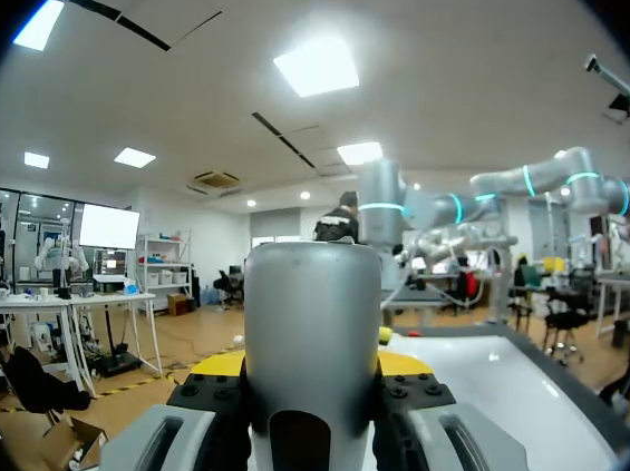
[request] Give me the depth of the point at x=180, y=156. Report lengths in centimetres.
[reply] 303.6cm.
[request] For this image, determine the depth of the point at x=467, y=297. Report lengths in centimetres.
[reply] Looks like 371.8cm.
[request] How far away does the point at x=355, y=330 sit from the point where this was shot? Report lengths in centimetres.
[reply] I'd say 7.2cm.
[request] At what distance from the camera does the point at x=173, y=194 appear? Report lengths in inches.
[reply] I'd estimate 173.8in.
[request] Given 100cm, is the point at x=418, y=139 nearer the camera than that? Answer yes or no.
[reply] No
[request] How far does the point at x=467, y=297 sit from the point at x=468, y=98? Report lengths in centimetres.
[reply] 351.6cm or so.
